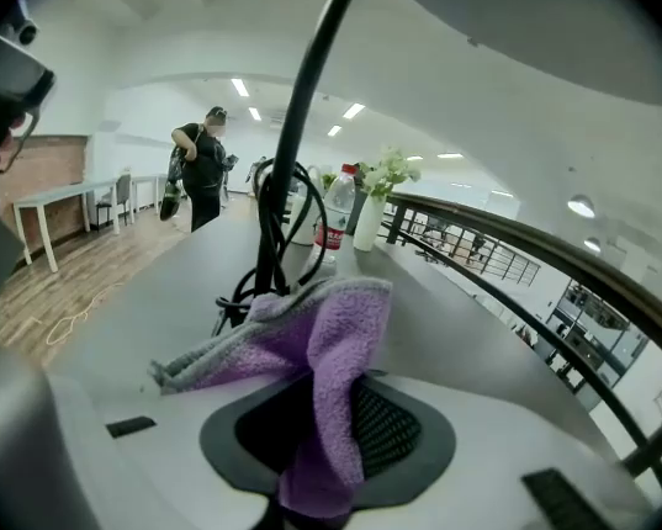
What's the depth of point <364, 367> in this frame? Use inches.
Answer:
3
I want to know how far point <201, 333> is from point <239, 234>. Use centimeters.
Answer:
35
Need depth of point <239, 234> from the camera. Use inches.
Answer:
18
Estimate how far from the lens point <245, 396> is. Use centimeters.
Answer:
6
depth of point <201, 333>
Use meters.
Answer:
0.17
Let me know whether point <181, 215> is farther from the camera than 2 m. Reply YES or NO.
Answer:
YES.
